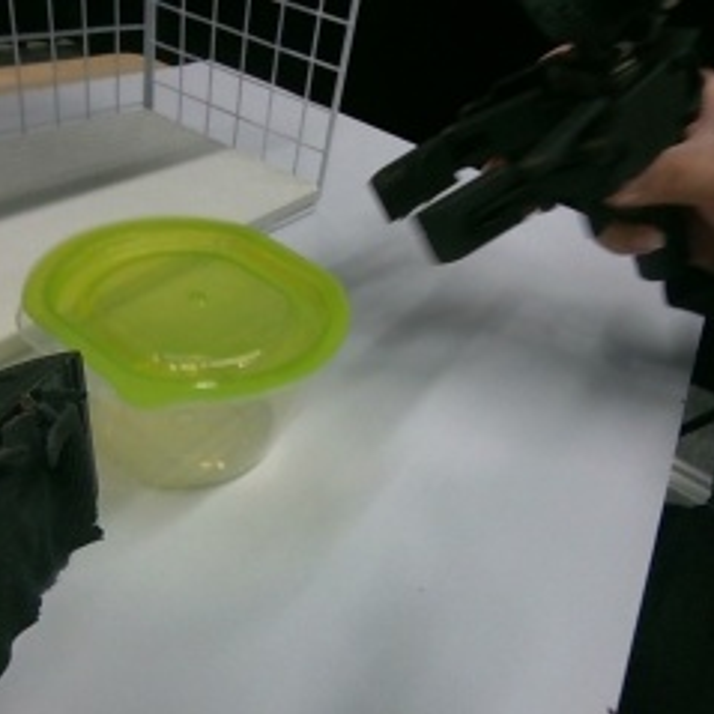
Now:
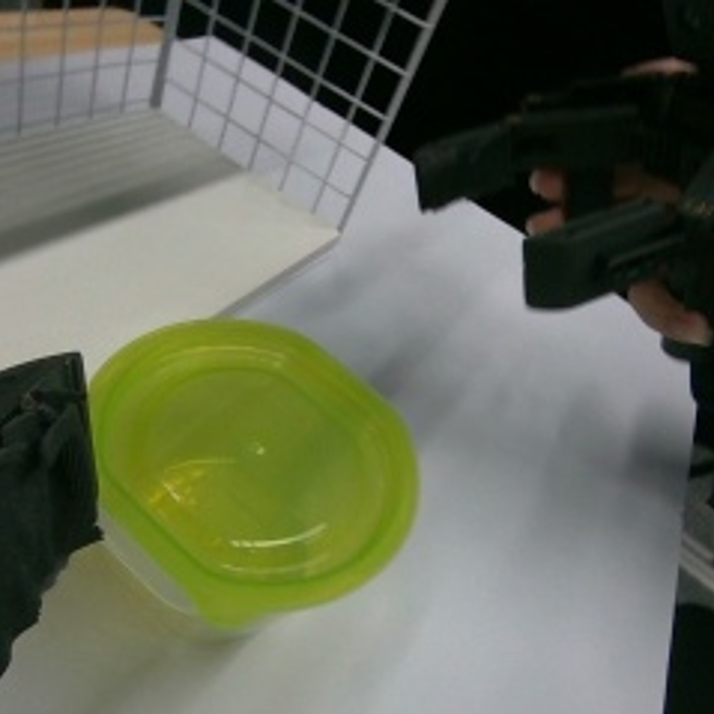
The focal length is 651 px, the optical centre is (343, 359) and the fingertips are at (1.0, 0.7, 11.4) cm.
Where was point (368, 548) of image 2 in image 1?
[297, 359]
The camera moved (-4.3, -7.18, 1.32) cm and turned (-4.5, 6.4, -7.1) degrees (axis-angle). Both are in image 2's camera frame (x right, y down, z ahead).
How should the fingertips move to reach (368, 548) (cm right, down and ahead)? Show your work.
In image 1: (297, 359)
Lens distortion: small
Without the rotation = (297, 359) rotated by (4.5, -6.4, 7.1) degrees = (226, 297)
Disparity in y = 297 - 548 = -251 px
Pixels from centre = 297 - 359 = -62 px
Depth = (focal length * move down - pixels from centre * move ahead) / disparity = (651 * (-7.18) - (-62) * 1.32) / (-251) = (-4674.18 - (-81.84)) / (-251) = -4592.34 / (-251) = 18.3 cm
Right of the camera = (x - centre x) * depth / focal length = (368 - 343) * 18.3 / 651 = 0.7 cm
Down from the camera = (y - centre y) * depth / focal length = (548 - 359) * 18.3 / 651 = 5.3 cm
From the fingertips = (right, down, depth) - fingertips = (0.7, 5.3, 18.3) - (1.0, 0.7, 11.4) = (-0.3, 4.6, 6.9) cm
If I closed now, would that point be between the fingertips? no
